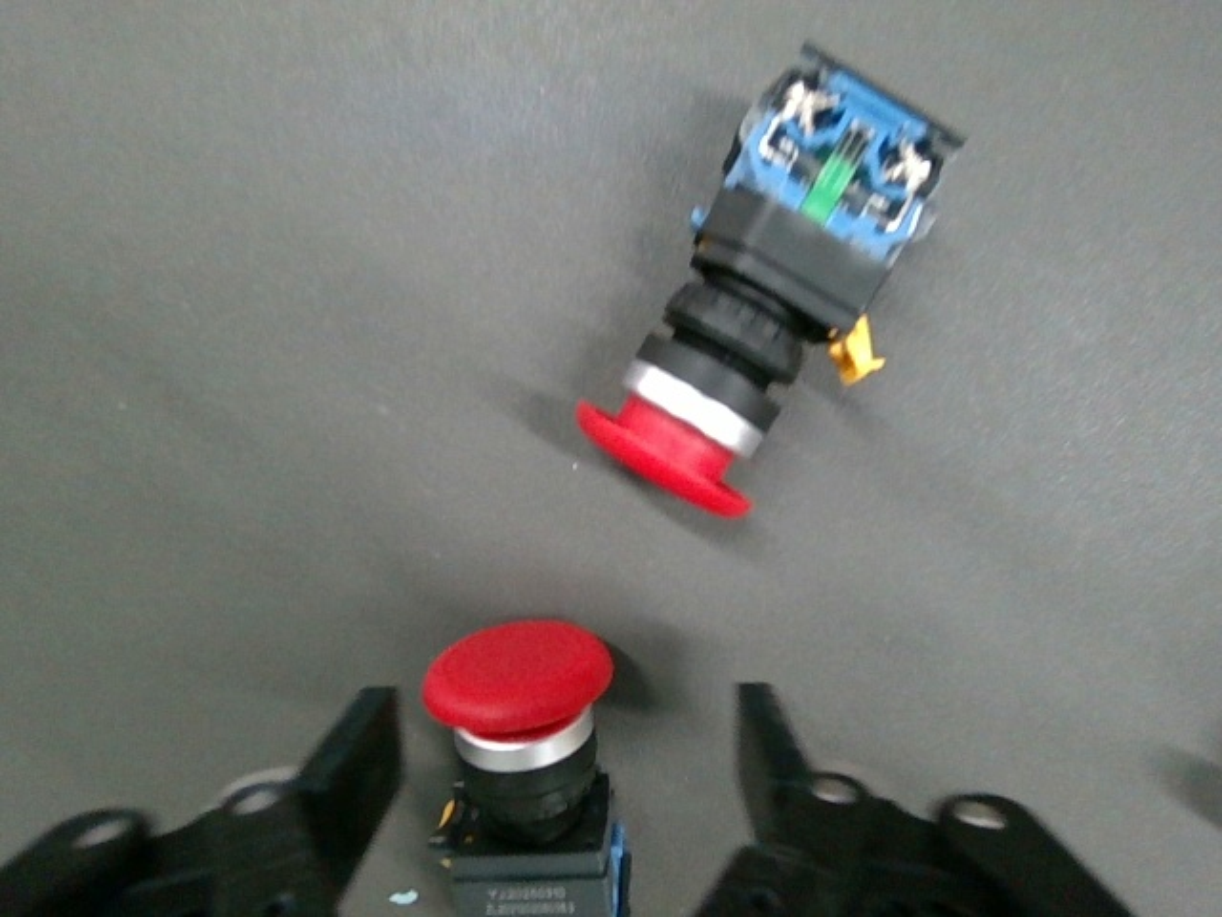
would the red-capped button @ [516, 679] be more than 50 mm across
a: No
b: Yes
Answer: a
